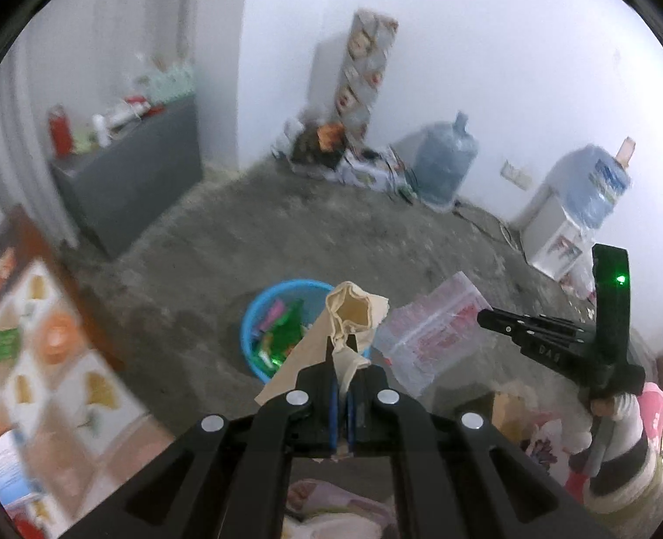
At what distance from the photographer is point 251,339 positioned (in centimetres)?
48.8

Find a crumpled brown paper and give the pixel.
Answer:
(352, 315)

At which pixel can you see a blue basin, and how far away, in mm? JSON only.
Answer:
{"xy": [258, 319], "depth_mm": 527}

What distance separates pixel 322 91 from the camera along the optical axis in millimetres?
1239

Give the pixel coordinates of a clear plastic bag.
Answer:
(428, 332)

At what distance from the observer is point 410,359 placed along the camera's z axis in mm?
230

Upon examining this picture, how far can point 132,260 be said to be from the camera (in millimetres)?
758

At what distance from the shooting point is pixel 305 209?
104.0 cm

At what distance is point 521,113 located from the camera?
85.7 centimetres

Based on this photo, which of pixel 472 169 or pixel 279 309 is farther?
pixel 472 169

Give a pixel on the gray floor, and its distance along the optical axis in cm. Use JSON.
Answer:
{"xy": [197, 258], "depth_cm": 81.6}

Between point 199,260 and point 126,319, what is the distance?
0.319 m

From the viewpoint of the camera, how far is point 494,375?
722 mm

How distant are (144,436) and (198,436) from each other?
703mm

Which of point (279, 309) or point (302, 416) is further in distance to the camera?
point (279, 309)

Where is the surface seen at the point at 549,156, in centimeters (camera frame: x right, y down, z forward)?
(109.1, -58.7, 91.8)

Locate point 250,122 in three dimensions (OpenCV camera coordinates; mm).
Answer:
(-353, -644, 1007)

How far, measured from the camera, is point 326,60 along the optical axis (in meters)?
1.101

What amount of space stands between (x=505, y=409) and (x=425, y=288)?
19.72 inches

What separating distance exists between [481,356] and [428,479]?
35.37 inches
